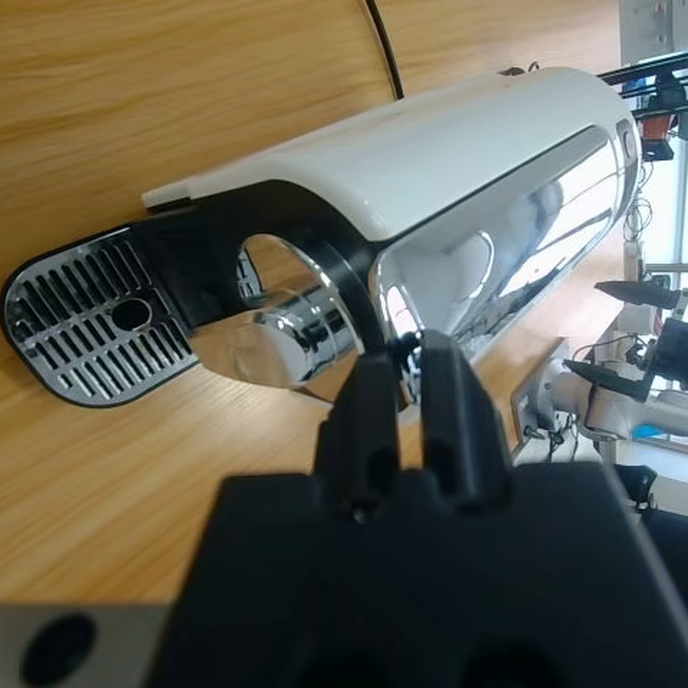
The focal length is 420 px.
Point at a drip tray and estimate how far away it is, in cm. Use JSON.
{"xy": [88, 318], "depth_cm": 22.0}
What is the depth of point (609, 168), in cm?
19.5
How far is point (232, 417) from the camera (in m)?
0.319
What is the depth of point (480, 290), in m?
0.147
